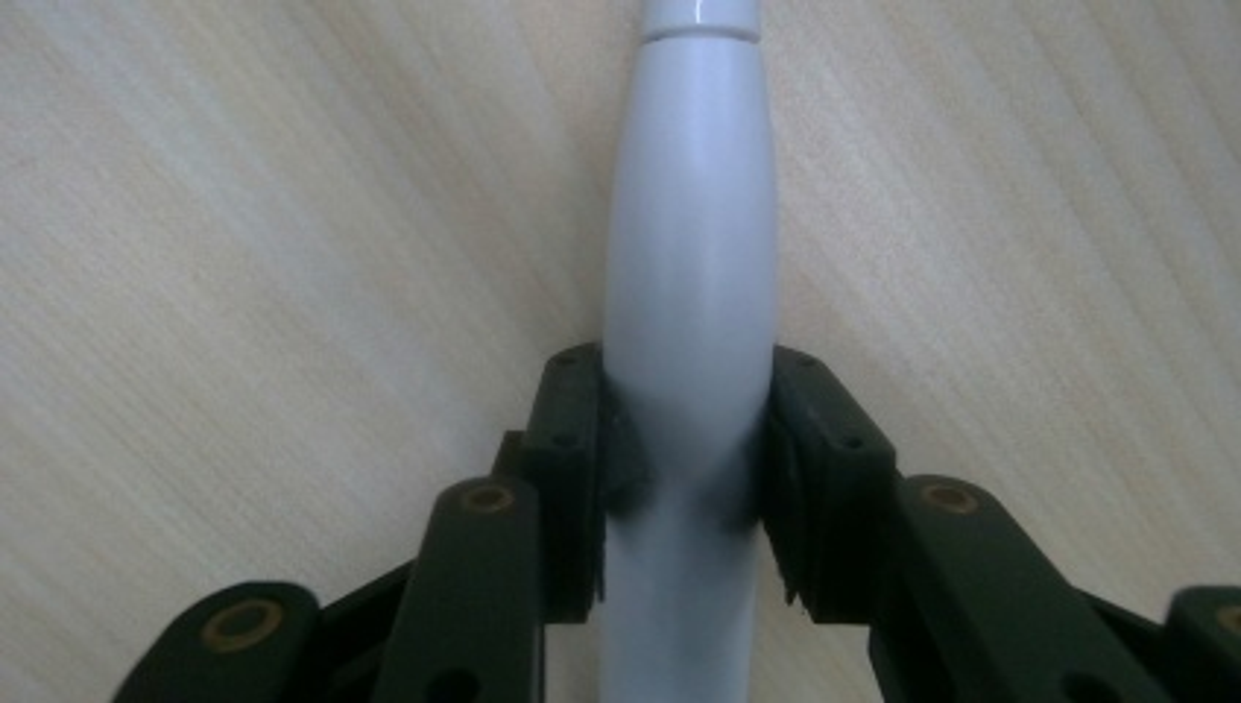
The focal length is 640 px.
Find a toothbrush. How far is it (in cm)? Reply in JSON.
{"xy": [692, 241], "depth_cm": 7.8}
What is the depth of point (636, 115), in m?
0.083
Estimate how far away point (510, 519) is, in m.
0.066
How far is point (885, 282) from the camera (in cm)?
10.9
